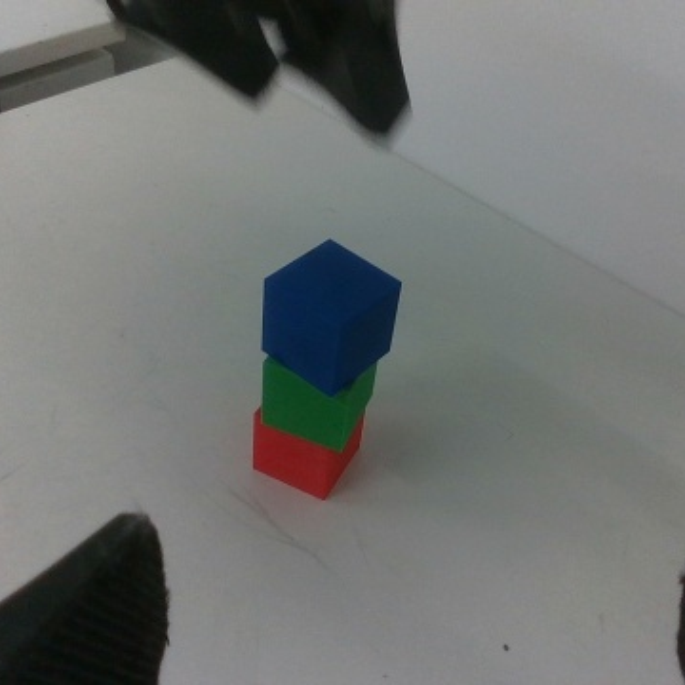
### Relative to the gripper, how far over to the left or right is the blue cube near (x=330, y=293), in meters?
left: 0.033m

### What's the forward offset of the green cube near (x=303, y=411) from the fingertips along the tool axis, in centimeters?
approximately 33.5cm

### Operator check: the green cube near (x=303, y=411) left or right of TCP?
left

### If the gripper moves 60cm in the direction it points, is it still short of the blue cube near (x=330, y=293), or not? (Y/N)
N

